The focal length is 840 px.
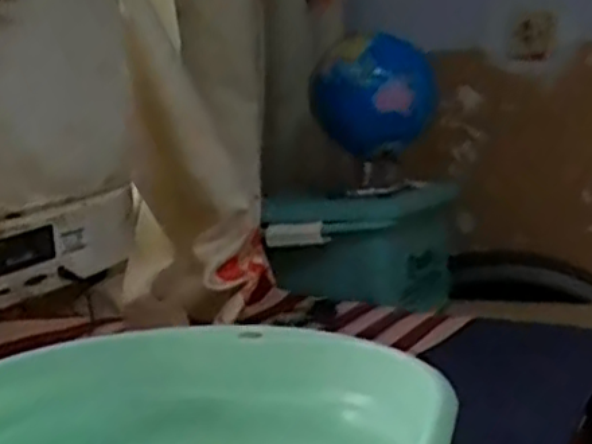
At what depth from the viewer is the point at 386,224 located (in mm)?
1256

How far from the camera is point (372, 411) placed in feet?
1.812

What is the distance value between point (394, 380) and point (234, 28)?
67.6 cm

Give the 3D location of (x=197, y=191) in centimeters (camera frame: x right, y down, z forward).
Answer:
(-10.9, -3.4, 93.4)

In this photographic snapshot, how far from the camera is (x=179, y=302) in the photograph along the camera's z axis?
3.185 feet

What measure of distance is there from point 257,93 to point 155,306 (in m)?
0.318

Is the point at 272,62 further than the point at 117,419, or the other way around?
the point at 272,62

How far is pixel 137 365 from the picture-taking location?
621 mm

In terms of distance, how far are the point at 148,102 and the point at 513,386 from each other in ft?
1.936

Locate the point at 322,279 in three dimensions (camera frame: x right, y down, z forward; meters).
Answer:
(0.037, 0.081, 1.186)

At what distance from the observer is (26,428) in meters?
0.591

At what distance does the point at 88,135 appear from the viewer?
87.4 centimetres

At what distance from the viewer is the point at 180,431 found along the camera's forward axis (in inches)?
24.55

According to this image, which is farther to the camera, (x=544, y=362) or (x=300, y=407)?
(x=544, y=362)

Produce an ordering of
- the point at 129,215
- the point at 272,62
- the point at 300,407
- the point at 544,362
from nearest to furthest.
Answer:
the point at 300,407 → the point at 129,215 → the point at 544,362 → the point at 272,62

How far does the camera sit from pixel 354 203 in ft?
4.170

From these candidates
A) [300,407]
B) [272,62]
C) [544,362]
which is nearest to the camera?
[300,407]

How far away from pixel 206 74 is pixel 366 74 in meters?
0.219

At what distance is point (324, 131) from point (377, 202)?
0.131 metres

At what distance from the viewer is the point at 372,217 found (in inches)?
49.77

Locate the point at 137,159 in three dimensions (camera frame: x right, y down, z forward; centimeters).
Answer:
(-17.4, -6.9, 93.1)

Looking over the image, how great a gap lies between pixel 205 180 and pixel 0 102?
0.751 feet

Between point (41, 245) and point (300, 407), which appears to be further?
point (41, 245)
